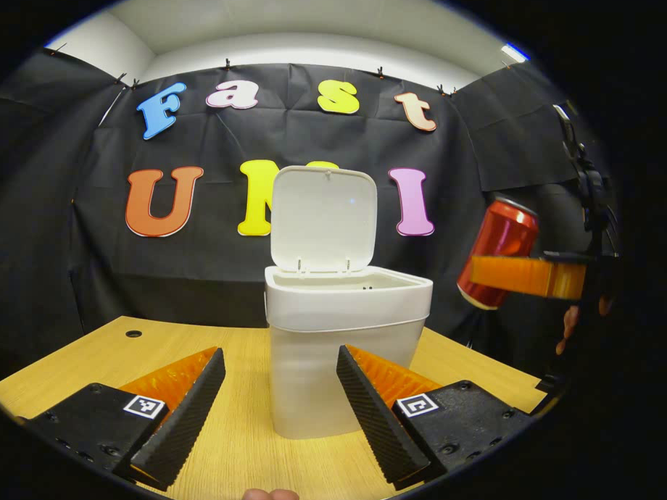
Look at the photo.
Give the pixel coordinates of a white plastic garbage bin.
(312, 366)
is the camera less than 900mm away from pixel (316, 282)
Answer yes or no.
yes
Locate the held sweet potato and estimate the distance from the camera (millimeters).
held sweet potato not visible
